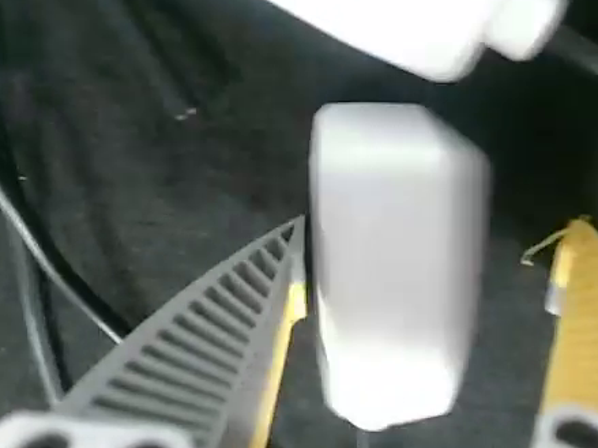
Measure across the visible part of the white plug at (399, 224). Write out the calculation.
Real size ≈ 7.0 cm
Edge pixels: (399, 104), (399, 424)
Apparent size = 424 − 104 = 320 px
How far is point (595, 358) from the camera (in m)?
0.093
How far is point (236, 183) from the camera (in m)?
0.152
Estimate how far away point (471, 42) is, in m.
0.104
